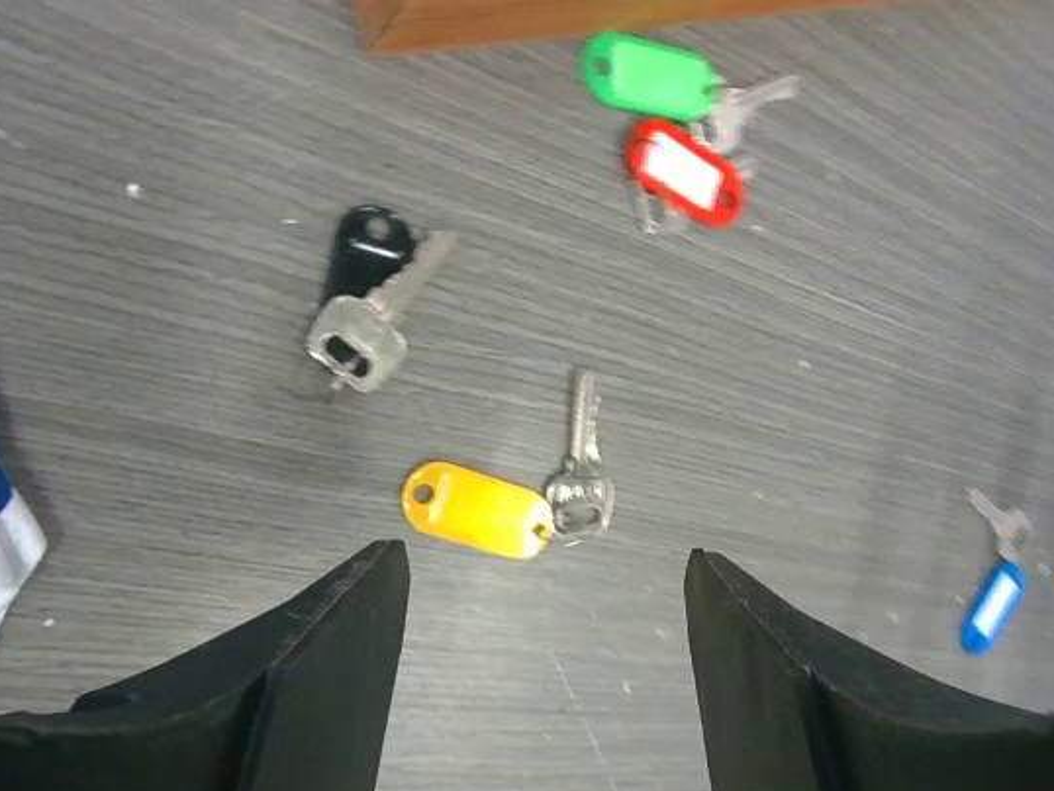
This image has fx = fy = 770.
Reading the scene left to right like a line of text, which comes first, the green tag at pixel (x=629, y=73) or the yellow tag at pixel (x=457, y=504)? The yellow tag
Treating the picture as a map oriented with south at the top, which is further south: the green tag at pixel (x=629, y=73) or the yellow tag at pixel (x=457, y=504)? The green tag
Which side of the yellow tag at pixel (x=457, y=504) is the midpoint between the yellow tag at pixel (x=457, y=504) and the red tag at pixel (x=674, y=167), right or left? Right
